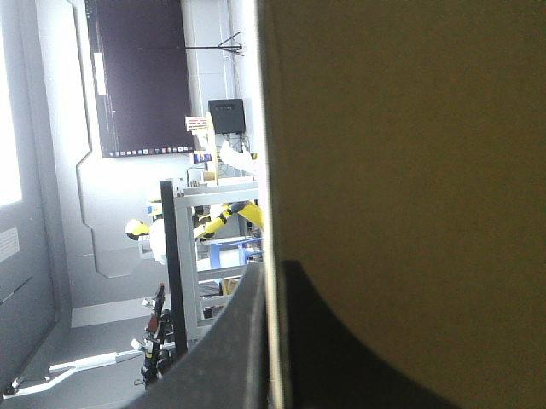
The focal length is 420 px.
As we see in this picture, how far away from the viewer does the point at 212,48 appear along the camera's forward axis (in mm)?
5800

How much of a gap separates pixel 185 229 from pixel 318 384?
75.62 inches

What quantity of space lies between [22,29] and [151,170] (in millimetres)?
2272

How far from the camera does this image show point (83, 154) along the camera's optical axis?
5.61m

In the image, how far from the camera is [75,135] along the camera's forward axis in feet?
18.22

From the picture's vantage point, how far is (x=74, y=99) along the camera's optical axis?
5493mm

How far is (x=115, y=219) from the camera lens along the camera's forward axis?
5859mm

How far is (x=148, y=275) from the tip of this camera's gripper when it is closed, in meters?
6.32

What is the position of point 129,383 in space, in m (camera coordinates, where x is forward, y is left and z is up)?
(4.254, 1.400, -2.006)

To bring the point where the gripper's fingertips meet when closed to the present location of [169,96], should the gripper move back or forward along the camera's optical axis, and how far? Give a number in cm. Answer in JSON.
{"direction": "forward", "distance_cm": 563.2}

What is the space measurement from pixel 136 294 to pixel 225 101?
3.03 metres

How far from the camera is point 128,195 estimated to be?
585.8 cm

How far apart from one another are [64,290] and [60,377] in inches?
147.73

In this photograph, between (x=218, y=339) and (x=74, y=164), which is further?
(x=74, y=164)

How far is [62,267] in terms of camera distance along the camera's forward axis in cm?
566.8

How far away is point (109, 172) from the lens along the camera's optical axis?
5.75m

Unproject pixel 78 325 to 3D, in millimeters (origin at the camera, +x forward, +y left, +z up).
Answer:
(5707, 2564, -1902)

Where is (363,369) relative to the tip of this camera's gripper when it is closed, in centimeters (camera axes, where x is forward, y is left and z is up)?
(-5.3, -1.3, 0.2)

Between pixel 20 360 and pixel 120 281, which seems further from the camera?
pixel 120 281

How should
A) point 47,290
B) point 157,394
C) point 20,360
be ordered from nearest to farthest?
point 157,394 → point 20,360 → point 47,290

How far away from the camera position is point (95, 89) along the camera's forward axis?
5465mm

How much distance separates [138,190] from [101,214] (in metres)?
0.59

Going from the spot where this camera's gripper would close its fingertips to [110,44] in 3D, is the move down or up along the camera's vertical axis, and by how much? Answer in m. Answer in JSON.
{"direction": "up", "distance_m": 1.816}

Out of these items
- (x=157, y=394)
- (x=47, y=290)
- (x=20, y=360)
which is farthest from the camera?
(x=47, y=290)

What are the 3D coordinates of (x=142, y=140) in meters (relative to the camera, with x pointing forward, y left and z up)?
(5.762, 1.726, 0.592)

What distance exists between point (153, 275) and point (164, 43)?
3236mm

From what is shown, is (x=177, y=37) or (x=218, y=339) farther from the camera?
(x=177, y=37)
